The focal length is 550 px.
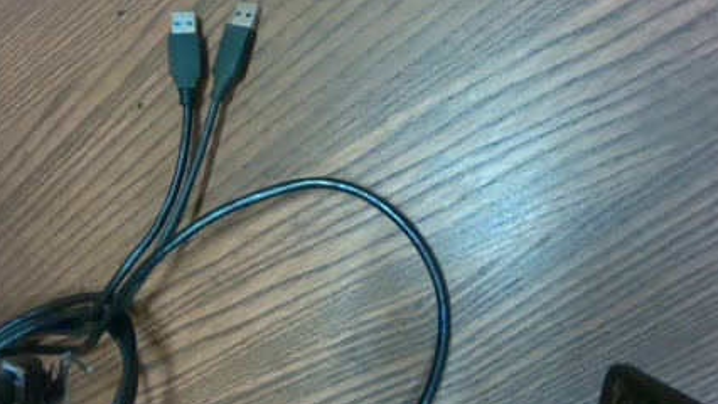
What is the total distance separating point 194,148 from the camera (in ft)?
0.875

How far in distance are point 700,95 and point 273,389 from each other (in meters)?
0.208

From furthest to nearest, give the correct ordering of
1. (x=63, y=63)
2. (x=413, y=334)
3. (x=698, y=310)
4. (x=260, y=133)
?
(x=63, y=63)
(x=260, y=133)
(x=413, y=334)
(x=698, y=310)

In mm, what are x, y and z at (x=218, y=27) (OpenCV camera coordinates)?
(-70, -87, 268)

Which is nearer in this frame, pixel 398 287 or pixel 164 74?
pixel 398 287

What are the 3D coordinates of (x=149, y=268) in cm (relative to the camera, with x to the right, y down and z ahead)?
(-10.3, 3.3, 26.6)

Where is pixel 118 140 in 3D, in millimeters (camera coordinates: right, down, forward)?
(-126, -32, 282)

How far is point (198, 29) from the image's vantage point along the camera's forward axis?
27.1cm

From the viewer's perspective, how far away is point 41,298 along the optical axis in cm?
29.0

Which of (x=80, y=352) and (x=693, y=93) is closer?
(x=693, y=93)

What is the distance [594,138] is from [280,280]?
14.3cm

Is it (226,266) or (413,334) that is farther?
(226,266)

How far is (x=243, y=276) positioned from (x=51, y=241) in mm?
121

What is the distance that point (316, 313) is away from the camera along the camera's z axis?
24.1 cm

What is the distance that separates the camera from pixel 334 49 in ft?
0.811

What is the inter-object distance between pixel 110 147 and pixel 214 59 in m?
0.079

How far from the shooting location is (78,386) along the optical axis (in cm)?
27.8

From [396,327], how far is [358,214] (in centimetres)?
5.0

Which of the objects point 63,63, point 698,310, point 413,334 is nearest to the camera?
point 698,310

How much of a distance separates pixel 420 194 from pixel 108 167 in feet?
0.546

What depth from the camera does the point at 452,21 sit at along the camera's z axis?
0.760 ft

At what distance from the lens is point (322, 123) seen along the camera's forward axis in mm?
246

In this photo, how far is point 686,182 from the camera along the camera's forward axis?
0.201 m
